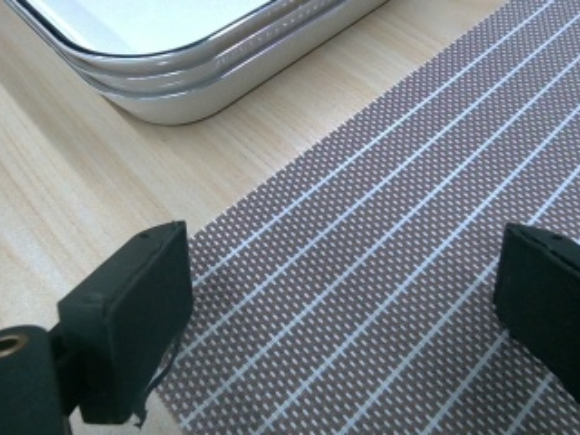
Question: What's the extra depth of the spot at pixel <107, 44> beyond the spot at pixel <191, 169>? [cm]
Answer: 2.6

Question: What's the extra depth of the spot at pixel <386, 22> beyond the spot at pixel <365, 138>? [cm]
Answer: 2.9

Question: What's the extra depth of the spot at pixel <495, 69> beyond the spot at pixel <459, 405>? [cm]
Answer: 5.2

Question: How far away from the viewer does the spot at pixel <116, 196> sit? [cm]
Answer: 12.0

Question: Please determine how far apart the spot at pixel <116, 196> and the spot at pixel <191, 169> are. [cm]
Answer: 2.3

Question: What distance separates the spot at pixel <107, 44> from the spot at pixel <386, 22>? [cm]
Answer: 10.8

